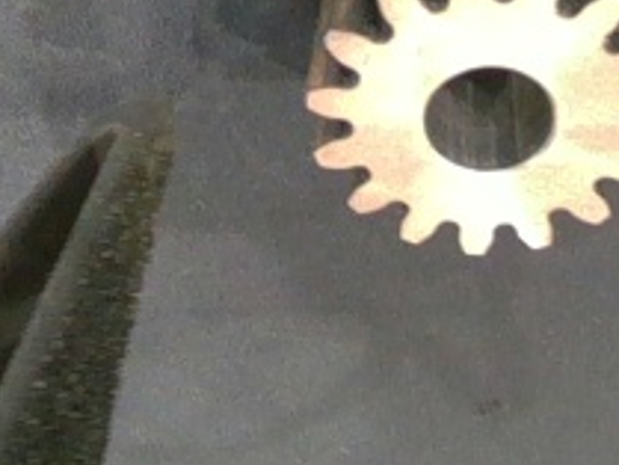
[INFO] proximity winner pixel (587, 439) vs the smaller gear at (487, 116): The smaller gear at (487, 116)
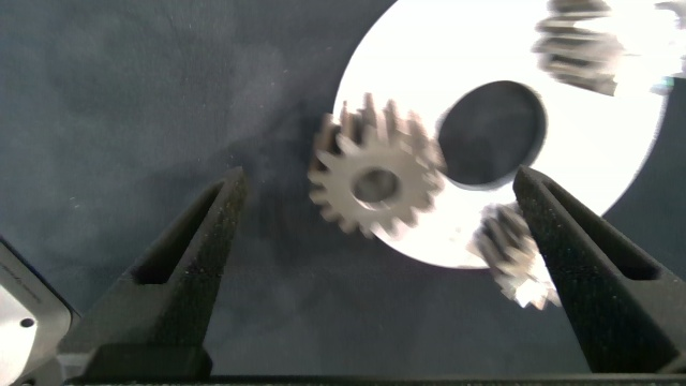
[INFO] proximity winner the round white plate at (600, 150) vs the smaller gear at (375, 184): The smaller gear
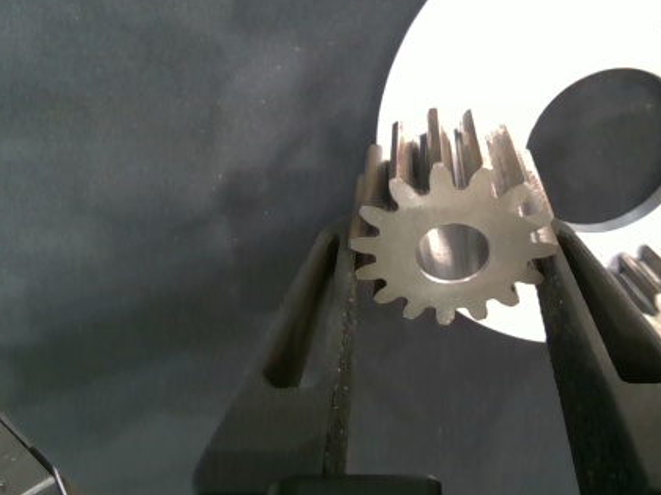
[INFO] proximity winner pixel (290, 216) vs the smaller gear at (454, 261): The smaller gear at (454, 261)
